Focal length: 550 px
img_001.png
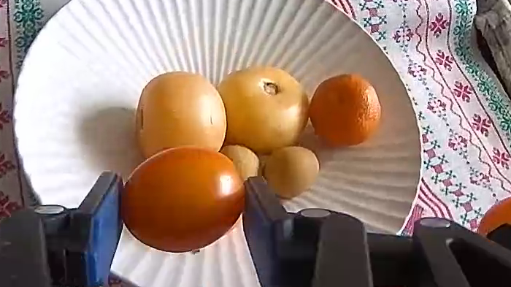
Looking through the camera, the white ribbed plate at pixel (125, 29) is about 12.2 inches away.
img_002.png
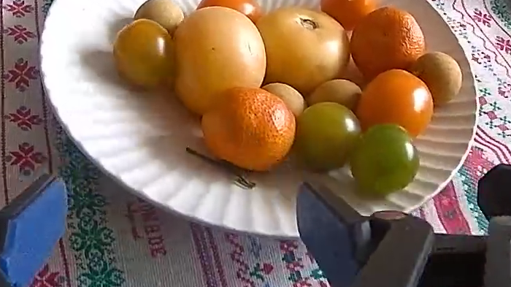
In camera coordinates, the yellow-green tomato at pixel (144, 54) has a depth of 9.5 inches.
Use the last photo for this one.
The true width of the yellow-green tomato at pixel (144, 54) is 1.1 inches.
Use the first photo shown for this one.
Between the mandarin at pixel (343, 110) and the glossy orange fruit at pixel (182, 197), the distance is 5.9 inches.
